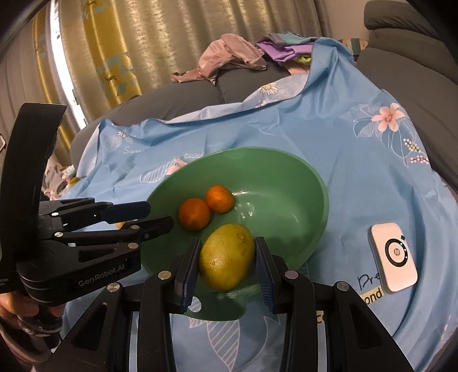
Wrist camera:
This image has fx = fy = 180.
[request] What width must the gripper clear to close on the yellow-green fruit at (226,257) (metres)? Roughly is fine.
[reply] Somewhere near 0.03 metres.
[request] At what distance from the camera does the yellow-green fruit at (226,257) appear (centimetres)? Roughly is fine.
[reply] I'd estimate 10 centimetres.
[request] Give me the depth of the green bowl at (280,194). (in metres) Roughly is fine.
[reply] Around 0.24 metres.
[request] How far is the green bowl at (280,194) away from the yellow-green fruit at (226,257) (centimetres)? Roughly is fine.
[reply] Somewhere around 17 centimetres.
